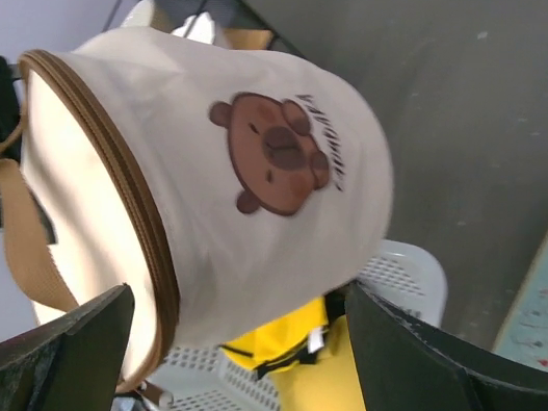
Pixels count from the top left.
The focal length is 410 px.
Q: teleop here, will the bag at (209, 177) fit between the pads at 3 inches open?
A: No
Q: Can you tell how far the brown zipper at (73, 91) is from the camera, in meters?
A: That's 0.142 meters.
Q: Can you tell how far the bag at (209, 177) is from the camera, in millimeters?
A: Estimated at 159 millimeters.
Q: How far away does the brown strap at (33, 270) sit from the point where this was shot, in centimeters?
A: About 17.8 centimeters.
